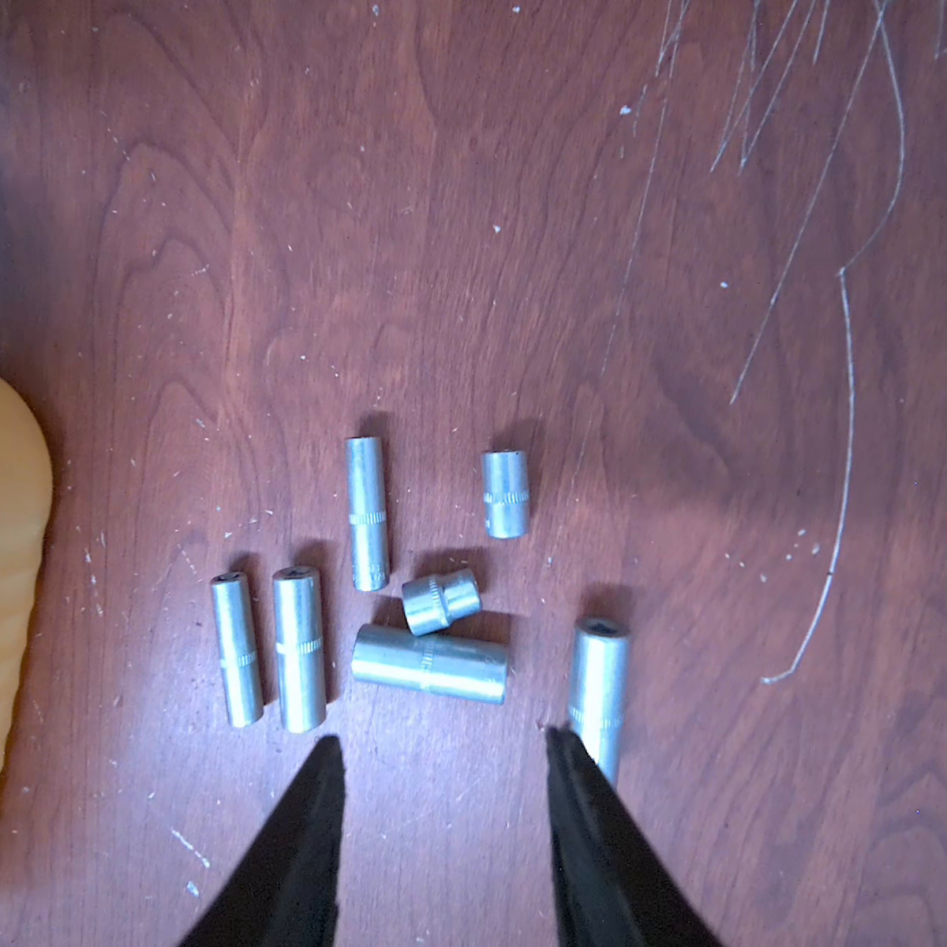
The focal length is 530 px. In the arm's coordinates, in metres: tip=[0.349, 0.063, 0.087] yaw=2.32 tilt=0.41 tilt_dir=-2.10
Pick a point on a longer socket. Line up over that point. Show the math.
Longer socket: at (443, 665)
Spot straight below the gripper: (490, 618)
Gap right in the image ~ -0.012 m
Gap up in the image ~ -0.009 m
Image right, in the arm's axes = (cos(yaw), sin(yaw)) = (cos(2.32), sin(2.32)) = (-0.681, 0.732)
Image up, in the arm's axes = (-sin(yaw), cos(yaw)) = (-0.732, -0.681)
Move = gap right * image right + gap up * image up = -0.012 * (-0.681, 0.732) + (-0.009) * (-0.732, -0.681) = (0.015, -0.003) m
Target = tip + move = (0.349, 0.063) + (0.015, -0.003) = (0.364, 0.060) m
Length of the move = sqrt(0.015**2 + (-0.003)**2) = 0.015 m
Already lined up (within 0.02 m)? 0.015 < 0.02, so yes
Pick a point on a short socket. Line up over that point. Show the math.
Short socket: at (439, 597)
Spot straight below the gripper: (490, 618)
Gap right in the image ~ -0.014 m
Gap up in the image ~ 0.010 m
Image right, in the arm's axes = (cos(yaw), sin(yaw)) = (cos(2.32), sin(2.32)) = (-0.681, 0.732)
Image up, in the arm's axes = (-sin(yaw), cos(yaw)) = (-0.732, -0.681)
Move = gap right * image right + gap up * image up = -0.014 * (-0.681, 0.732) + 0.010 * (-0.732, -0.681) = (0.002, -0.017) m
Target = tip + move = (0.349, 0.063) + (0.002, -0.017) = (0.351, 0.046) m
Length of the move = sqrt(0.002**2 + (-0.017)**2) = 0.017 m
Already lined up (within 0.02 m)? 0.017 < 0.02, so yes
